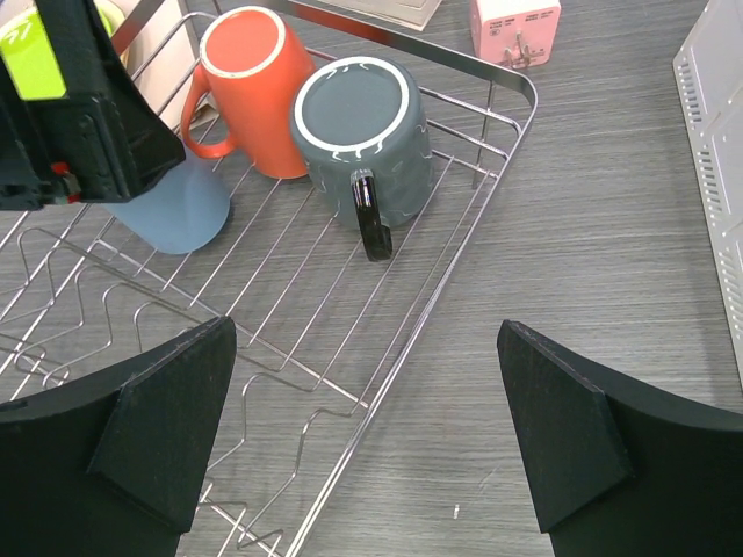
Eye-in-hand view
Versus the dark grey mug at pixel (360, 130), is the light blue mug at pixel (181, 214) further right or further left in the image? left
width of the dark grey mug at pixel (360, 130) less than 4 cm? No.
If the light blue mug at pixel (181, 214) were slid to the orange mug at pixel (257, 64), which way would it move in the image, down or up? up
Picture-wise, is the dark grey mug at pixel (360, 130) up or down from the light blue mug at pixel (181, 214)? up
